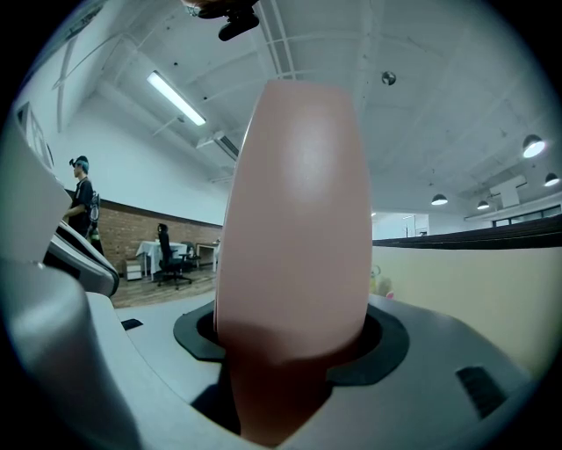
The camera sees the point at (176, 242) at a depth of 296.5 centimetres.
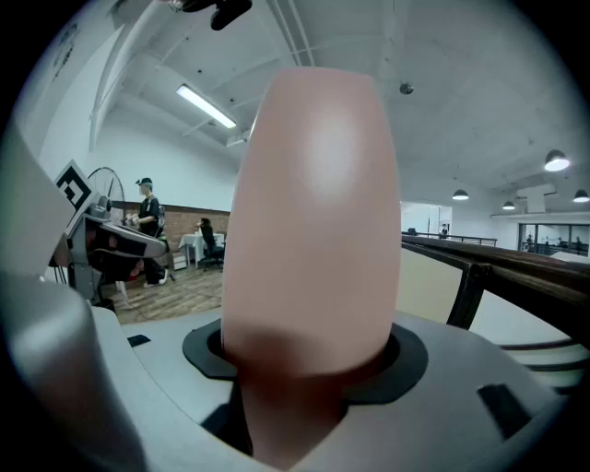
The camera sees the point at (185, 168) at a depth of 261.7 centimetres.
